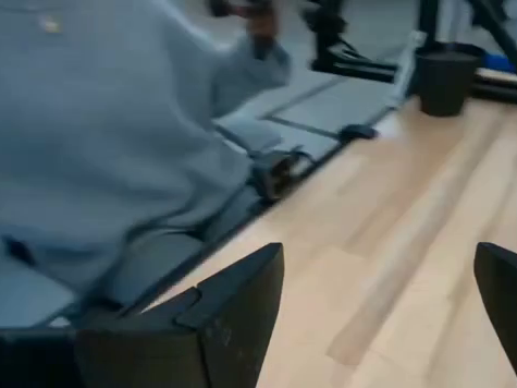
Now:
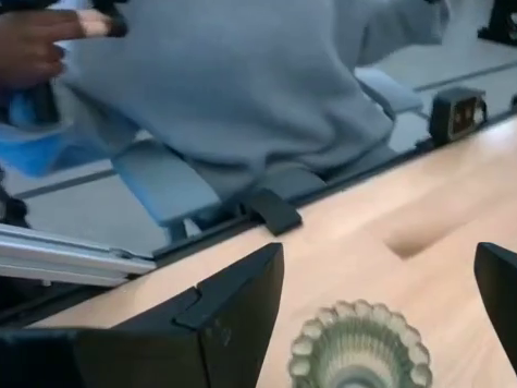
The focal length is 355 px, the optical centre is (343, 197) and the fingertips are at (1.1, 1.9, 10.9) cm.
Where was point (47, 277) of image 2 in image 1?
out of view
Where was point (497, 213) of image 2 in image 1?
[317, 265]
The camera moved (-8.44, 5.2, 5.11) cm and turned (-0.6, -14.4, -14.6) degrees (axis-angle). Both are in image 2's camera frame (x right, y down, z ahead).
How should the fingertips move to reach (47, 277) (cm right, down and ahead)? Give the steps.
Match in image 1: out of view, so can't triangulate
Depth: about 20.1 cm
Right of the camera: about -17.0 cm
Down from the camera: about 4.6 cm
From the fingertips = (right, down, depth) - fingertips = (-17.0, 4.6, 20.1) - (1.1, 1.9, 10.9) = (-18.1, 2.7, 9.2) cm
If I closed now, would that point be between the fingertips? no
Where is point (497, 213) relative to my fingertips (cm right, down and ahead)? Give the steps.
Match in image 1: (317, 265)
Lens distortion: small
Without the rotation = (317, 265) rotated by (0.6, 14.4, 14.6) degrees = (390, 264)
Parallax in x = 390 - 497 = -107 px
Pixels from centre = 390 - 343 = 47 px
Depth = (focal length * move right - pixels from centre * move ahead) / parallax = (355 * (-8.44) - 47 * 5.11) / (-107) = (-2996.2 - 240.17) / (-107) = -3236.37 / (-107) = 30.2 cm
Right of the camera: about 13.3 cm
Down from the camera: about 1.3 cm
From the fingertips = (right, down, depth) - fingertips = (13.3, 1.3, 30.2) - (1.1, 1.9, 10.9) = (12.2, -0.6, 19.3) cm
If I closed now, would that point be between the fingertips? no
